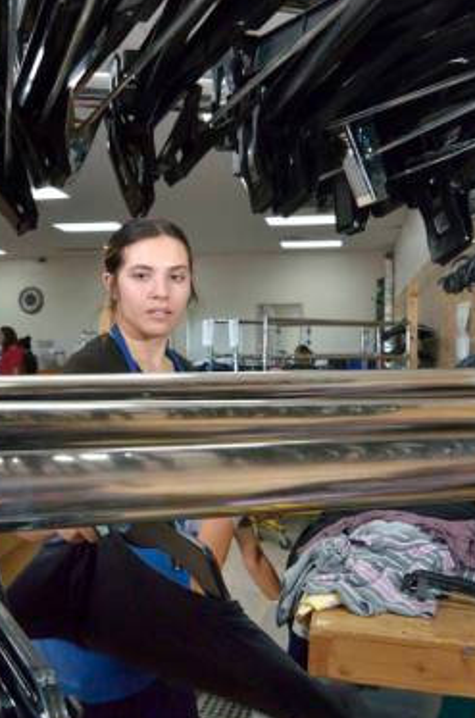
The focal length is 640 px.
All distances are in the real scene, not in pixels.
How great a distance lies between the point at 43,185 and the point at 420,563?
1244mm

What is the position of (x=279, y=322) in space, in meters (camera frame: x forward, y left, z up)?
(3.97, -0.25, 0.22)

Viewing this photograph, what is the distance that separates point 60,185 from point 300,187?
0.85 feet

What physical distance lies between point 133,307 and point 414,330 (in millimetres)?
2975

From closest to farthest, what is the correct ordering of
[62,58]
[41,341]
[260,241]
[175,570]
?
1. [62,58]
2. [175,570]
3. [260,241]
4. [41,341]

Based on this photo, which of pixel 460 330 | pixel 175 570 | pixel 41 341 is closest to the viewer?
pixel 175 570

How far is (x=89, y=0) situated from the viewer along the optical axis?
0.41 metres

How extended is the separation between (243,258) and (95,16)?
10347 millimetres

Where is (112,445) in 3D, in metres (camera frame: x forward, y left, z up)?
(0.37, 0.07, -0.05)

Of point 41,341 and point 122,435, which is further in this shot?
point 41,341

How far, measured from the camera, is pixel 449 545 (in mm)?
1616

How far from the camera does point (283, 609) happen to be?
1527mm

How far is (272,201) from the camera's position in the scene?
0.72m

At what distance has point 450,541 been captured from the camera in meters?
1.63

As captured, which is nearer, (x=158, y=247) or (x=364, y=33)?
(x=364, y=33)

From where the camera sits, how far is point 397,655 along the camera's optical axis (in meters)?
1.23

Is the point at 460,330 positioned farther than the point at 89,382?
Yes

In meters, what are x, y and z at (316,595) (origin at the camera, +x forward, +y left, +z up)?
(1.39, -0.17, -0.52)

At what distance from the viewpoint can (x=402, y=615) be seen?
133cm

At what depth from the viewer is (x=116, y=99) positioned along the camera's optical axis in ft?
2.04

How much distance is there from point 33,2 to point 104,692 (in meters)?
1.22

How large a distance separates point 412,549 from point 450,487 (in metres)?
1.28

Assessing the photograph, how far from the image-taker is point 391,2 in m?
0.45
